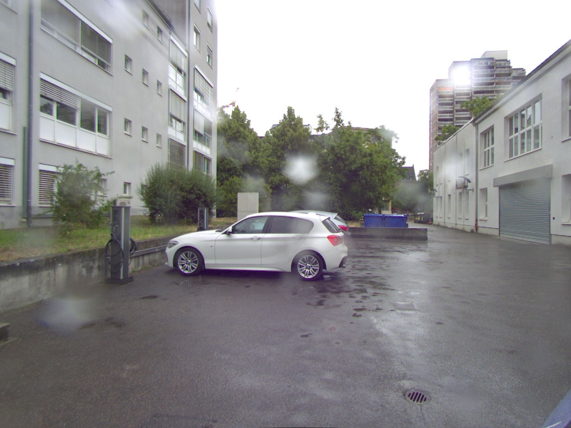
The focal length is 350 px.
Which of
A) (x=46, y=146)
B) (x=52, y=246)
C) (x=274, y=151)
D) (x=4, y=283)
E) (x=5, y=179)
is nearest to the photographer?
(x=4, y=283)

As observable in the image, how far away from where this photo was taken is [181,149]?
25215 millimetres

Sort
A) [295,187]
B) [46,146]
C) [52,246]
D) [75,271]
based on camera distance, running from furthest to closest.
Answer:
1. [295,187]
2. [46,146]
3. [52,246]
4. [75,271]

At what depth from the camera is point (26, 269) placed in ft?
17.6

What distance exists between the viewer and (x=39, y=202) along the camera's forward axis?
12945 mm

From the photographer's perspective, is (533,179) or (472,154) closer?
(533,179)

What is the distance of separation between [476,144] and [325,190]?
12765mm

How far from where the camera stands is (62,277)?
608cm

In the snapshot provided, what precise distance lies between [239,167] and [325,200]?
55.3 ft

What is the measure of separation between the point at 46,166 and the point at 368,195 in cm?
1998

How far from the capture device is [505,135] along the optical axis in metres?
22.1

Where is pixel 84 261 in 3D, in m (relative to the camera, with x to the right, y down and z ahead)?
(-3.64, 0.83, 6.61)

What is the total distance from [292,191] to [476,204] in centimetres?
1455

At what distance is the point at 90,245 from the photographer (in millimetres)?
7429

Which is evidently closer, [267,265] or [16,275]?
[16,275]

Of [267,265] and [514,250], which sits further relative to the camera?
[514,250]

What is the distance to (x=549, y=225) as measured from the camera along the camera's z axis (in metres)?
17.0

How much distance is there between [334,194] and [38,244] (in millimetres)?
20456

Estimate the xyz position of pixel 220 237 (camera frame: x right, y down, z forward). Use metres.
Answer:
(-1.43, 0.50, 7.92)

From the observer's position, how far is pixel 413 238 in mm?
17175

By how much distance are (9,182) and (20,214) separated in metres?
1.06

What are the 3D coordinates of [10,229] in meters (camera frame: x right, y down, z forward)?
(-7.53, 0.41, 10.10)

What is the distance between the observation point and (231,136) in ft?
135
